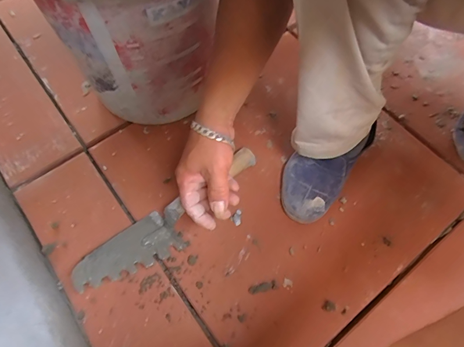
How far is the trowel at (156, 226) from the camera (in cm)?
51.8
